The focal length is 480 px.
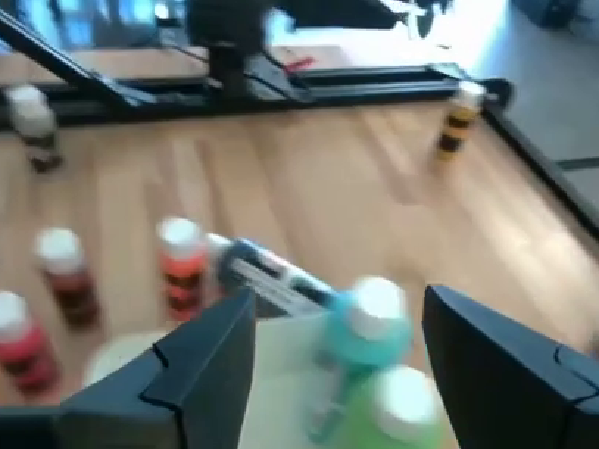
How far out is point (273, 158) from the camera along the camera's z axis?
0.589 meters

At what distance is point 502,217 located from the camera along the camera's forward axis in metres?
0.562

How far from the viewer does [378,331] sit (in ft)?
0.828

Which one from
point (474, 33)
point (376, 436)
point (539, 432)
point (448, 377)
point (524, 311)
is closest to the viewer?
point (539, 432)

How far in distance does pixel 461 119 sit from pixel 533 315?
0.251m

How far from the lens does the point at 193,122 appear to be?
0.621 meters

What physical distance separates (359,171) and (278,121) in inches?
5.35

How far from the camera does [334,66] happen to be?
2.451 feet

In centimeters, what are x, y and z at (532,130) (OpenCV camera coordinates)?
(112.4, -45.5, 230.0)

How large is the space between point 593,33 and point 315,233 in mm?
3462

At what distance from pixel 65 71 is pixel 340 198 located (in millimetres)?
339

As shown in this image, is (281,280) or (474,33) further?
(474,33)

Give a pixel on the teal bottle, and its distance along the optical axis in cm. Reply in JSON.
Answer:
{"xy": [371, 321], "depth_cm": 25.0}

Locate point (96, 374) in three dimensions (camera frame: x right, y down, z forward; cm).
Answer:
(-12.8, 9.4, 30.1)

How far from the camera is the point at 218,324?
0.271 feet

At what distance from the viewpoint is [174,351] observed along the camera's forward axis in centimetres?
7.3

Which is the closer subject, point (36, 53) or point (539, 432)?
point (539, 432)

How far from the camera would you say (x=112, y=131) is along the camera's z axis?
23.23 inches
